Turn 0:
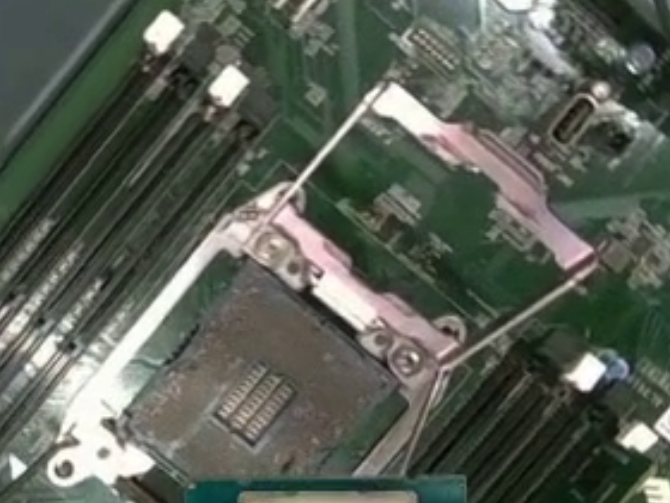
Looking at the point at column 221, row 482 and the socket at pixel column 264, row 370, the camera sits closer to the point at column 221, row 482.
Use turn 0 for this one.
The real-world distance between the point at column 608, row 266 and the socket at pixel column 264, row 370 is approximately 9.6 cm.
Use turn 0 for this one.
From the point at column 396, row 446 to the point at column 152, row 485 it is 6.7 cm.
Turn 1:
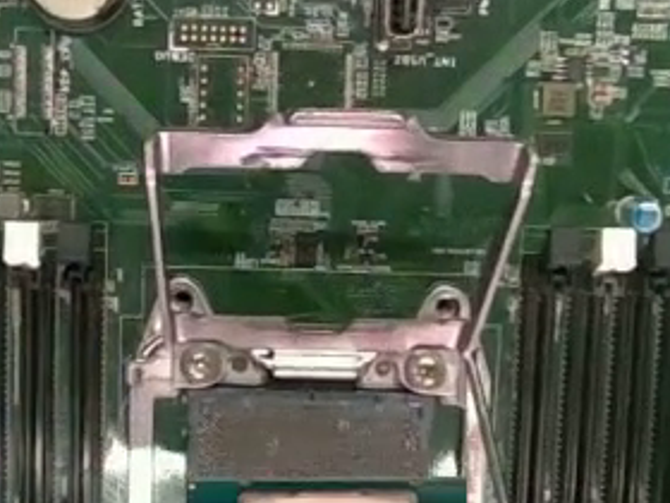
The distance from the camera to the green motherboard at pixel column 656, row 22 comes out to 20.2 cm.
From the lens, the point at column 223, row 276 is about 19.9 cm away.
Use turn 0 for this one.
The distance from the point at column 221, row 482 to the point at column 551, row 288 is 13.5 cm.
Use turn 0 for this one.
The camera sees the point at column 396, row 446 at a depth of 25.7 cm.
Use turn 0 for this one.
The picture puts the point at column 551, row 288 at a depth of 25.9 cm.
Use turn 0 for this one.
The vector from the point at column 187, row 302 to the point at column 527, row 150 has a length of 9.9 cm.
